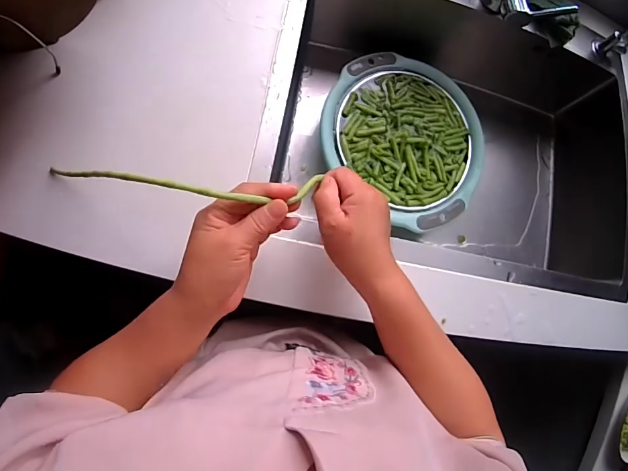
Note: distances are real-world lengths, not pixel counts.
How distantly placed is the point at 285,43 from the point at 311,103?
0.706 feet

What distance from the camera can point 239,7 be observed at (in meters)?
0.459

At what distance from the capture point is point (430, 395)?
0.343 metres

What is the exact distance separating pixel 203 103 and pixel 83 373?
0.321 m

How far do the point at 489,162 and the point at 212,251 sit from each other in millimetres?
601

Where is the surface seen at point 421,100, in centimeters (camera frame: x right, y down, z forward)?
(17.2, -20.5, 60.4)

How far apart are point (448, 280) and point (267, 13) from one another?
0.392 meters

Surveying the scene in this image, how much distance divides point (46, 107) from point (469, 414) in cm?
58.4

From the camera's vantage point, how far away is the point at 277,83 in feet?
1.502

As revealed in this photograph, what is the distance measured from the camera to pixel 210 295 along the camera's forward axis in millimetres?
311

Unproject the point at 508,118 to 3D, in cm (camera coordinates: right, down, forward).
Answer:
(39.2, -22.0, 72.9)

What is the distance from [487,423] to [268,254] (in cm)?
29.2

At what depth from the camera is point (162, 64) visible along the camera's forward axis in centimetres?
44.2

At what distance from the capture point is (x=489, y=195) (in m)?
0.713

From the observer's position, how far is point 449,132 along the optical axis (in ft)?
2.006

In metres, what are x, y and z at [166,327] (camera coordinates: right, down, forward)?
(-0.117, 0.076, 0.313)

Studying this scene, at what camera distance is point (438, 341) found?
354 mm

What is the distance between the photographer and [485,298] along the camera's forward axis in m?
0.466
